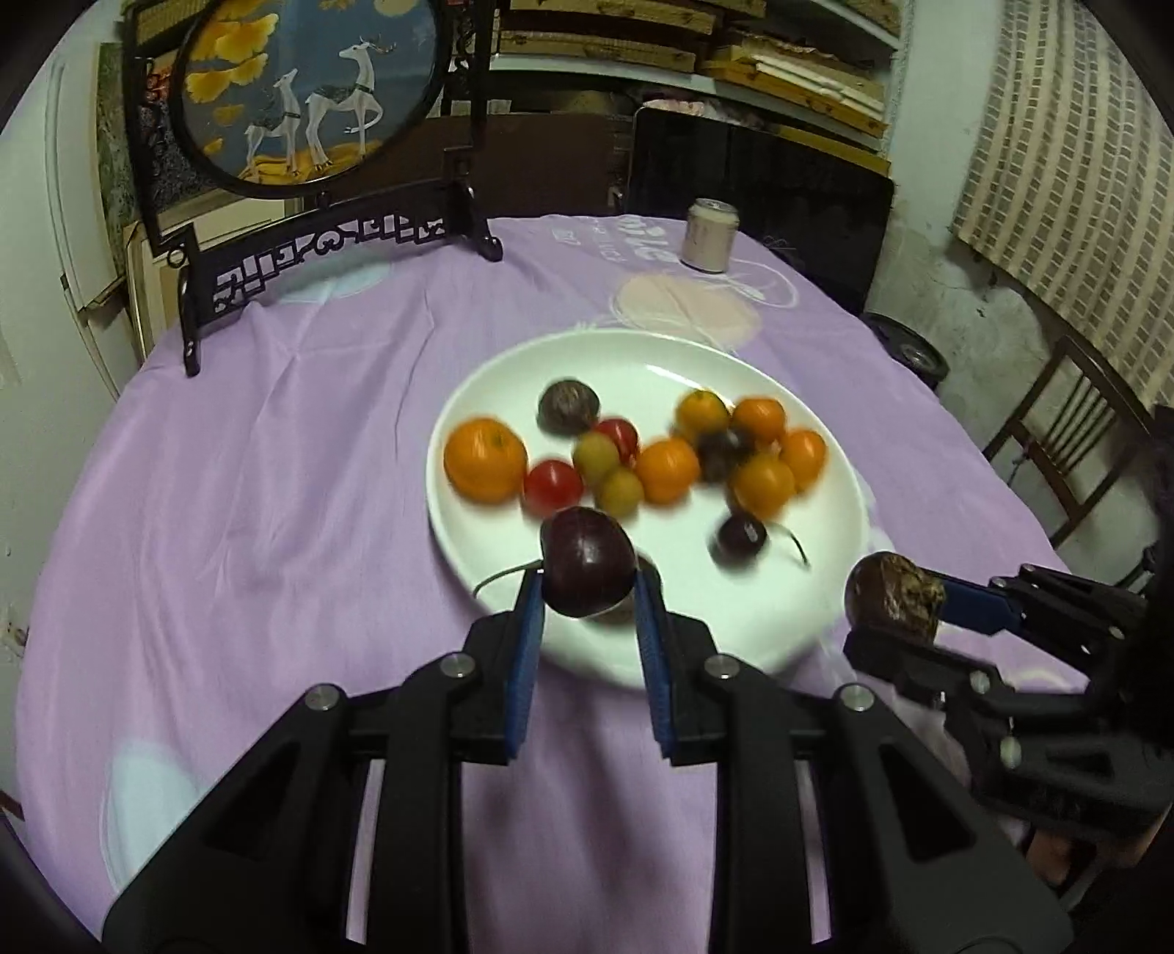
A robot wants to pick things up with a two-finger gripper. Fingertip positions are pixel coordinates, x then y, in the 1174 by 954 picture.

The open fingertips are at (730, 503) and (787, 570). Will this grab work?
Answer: No

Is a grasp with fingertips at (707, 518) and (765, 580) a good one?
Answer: Yes

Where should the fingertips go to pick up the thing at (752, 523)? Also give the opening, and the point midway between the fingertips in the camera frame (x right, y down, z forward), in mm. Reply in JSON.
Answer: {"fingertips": [[707, 513], [764, 585]], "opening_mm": 53, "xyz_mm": [80, 44, 233]}

